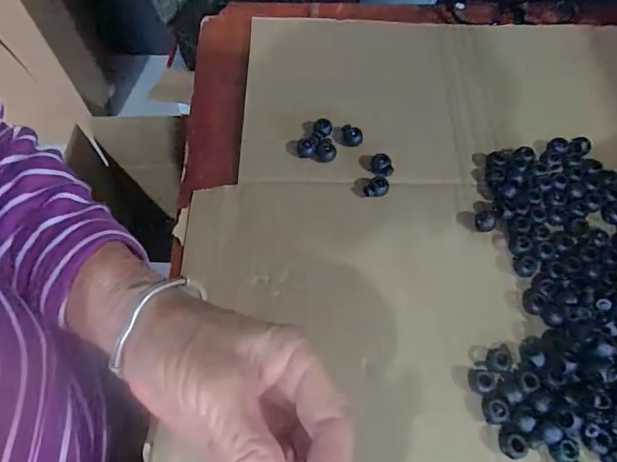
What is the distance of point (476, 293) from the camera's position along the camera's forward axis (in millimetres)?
329

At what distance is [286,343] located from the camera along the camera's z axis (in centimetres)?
20.7

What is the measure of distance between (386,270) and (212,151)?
17.8cm

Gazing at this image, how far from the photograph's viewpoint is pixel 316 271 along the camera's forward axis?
1.098 ft

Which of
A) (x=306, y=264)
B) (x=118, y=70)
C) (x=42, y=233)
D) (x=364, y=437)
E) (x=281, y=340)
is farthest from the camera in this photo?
(x=118, y=70)

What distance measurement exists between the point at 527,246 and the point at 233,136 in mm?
251

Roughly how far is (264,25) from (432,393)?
36.1 cm

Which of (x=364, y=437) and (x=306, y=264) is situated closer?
(x=364, y=437)

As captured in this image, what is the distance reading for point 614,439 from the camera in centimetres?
27.4

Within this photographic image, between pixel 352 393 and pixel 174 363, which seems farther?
pixel 352 393

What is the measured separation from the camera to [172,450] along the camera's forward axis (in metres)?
0.281

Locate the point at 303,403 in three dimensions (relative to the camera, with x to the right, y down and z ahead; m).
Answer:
(-0.002, 0.073, 0.195)

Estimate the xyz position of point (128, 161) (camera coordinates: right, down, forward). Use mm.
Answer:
(-283, -110, 729)

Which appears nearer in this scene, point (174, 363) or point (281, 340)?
point (174, 363)

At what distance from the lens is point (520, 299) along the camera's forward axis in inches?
12.76

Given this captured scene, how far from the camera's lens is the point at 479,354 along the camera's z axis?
1.011 feet

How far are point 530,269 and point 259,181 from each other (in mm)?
213

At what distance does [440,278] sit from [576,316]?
0.088 metres

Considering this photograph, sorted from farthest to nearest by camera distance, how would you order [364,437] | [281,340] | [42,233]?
1. [364,437]
2. [42,233]
3. [281,340]

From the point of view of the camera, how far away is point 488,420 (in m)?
0.281

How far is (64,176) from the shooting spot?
0.901 feet

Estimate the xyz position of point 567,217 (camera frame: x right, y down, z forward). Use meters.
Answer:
(0.193, -0.010, 0.345)

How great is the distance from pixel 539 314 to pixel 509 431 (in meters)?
0.082
